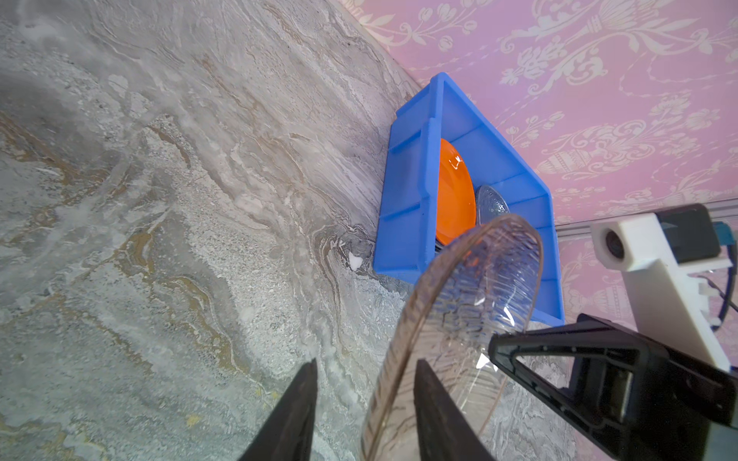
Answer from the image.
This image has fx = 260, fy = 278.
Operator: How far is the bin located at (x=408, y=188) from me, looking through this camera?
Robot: Roughly 30.2 cm.
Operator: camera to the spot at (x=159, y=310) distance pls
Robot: Roughly 18.9 cm.
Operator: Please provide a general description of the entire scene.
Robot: A marbled surface with grey and brown streaks fills much of the view, bordered by a pink backdrop with white ornamental patterns. A blue container holding dishes rests on the surface, and a transparent dish is in front of it. Dark gripper fingers appear at the bottom edge, and a black and white robotic mechanism is visible on the right.
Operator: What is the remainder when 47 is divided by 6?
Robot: 5
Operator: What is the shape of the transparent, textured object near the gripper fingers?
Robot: Round and shallow, like a dish
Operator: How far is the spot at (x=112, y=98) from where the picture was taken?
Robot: Roughly 19.4 cm.
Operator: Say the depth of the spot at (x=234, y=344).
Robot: Roughly 21.5 cm.
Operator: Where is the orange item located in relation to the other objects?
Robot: The orange item is inside the blue container.
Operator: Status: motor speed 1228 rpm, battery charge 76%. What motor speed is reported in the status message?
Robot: 1228 rpm
